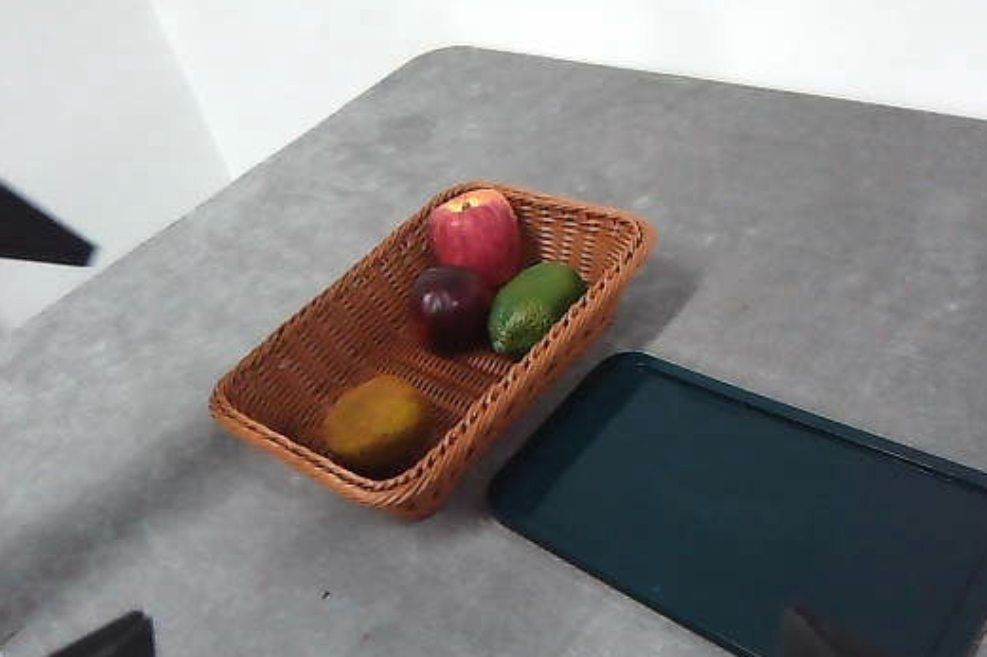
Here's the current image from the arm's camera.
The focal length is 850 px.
Q: Moving sideways at a steady speed, the dark teal tray at column 754, row 512 would exit the picture quickest by heading which way, right or left?
A: right
Q: If the robot shifts sideways to the camera's right, does it go toward or away from the basket at column 321, row 462?
A: away from
